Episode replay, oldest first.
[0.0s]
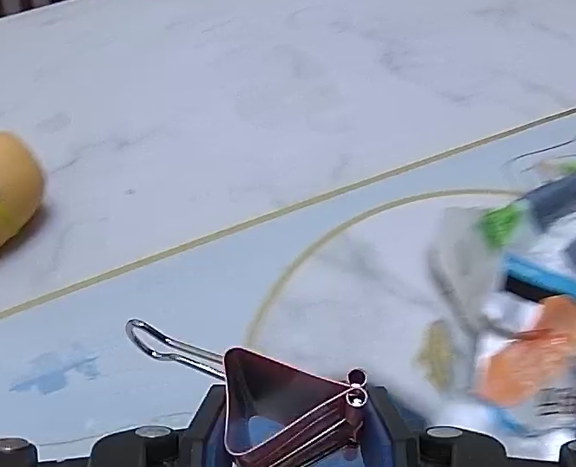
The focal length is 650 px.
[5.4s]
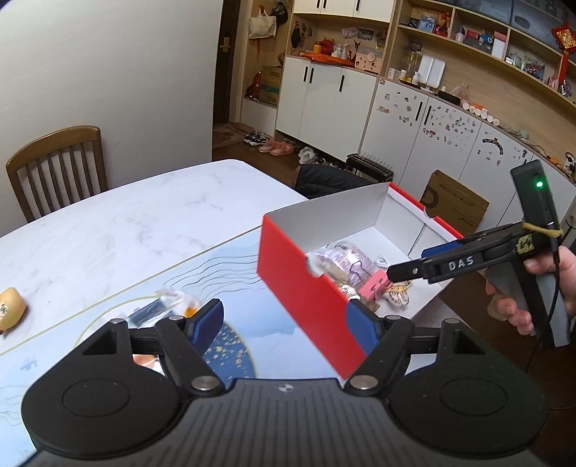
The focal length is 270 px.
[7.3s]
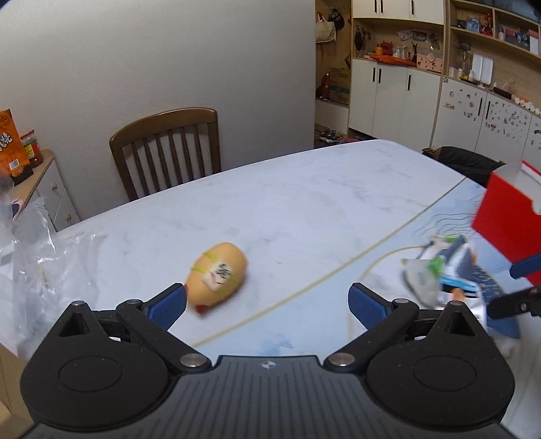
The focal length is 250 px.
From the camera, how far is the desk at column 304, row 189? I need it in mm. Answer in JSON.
{"value_mm": 432}
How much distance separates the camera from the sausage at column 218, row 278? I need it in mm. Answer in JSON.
{"value_mm": 231}
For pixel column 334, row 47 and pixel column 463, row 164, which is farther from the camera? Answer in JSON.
{"value": "pixel column 334, row 47"}
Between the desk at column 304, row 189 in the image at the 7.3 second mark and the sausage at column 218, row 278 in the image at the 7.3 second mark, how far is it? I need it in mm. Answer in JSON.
{"value_mm": 255}
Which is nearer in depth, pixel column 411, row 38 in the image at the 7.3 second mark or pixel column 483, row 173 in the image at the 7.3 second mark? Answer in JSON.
{"value": "pixel column 483, row 173 in the image at the 7.3 second mark"}
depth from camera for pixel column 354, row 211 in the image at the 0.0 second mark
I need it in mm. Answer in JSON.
{"value_mm": 319}
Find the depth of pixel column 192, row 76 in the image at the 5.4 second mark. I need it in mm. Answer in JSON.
{"value_mm": 1046}
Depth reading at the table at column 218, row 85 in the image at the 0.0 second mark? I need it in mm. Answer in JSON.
{"value_mm": 399}
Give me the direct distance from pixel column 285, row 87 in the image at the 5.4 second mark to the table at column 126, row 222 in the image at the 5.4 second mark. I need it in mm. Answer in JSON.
{"value_mm": 2371}
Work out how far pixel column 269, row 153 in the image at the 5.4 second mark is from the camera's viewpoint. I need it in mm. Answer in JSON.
{"value_mm": 2565}
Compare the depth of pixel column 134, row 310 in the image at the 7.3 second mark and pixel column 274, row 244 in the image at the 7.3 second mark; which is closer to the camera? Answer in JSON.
{"value": "pixel column 134, row 310 in the image at the 7.3 second mark"}
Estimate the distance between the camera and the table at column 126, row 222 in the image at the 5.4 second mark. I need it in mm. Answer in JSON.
{"value_mm": 447}
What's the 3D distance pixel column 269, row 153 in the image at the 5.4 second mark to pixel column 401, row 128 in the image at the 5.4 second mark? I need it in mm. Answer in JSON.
{"value_mm": 1310}
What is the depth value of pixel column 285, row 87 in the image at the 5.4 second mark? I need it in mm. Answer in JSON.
{"value_mm": 2309}
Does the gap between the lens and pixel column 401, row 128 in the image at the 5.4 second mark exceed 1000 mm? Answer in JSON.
{"value": true}
